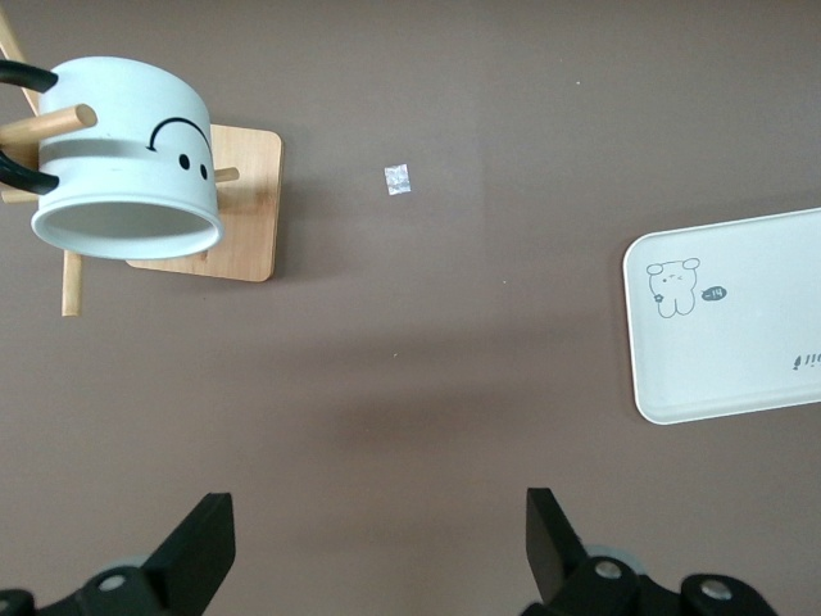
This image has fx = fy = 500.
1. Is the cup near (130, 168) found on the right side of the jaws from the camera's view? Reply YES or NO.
NO
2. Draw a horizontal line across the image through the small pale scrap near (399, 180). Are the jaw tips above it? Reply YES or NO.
NO
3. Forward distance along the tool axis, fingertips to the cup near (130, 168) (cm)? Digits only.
9.8
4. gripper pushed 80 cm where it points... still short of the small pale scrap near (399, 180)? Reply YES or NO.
NO
